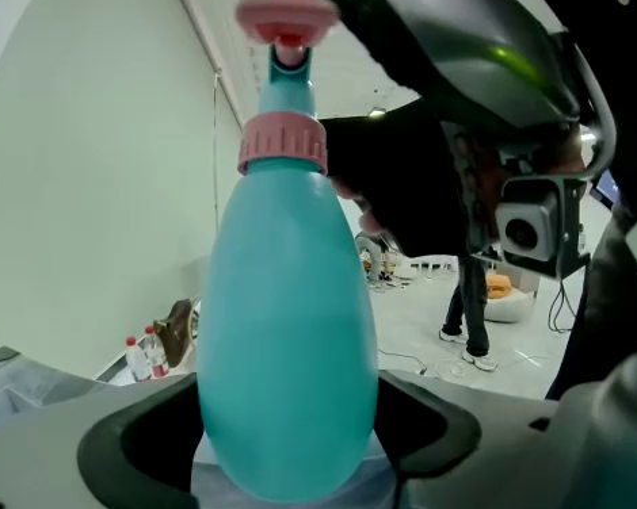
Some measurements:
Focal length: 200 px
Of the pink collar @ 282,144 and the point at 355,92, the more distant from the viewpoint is the point at 355,92.
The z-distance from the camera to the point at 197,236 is 130.6 cm.
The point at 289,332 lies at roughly 5.9 cm from the camera.
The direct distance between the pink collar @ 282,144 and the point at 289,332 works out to 6.9 cm.
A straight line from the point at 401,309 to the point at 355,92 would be 296.6 cm long.
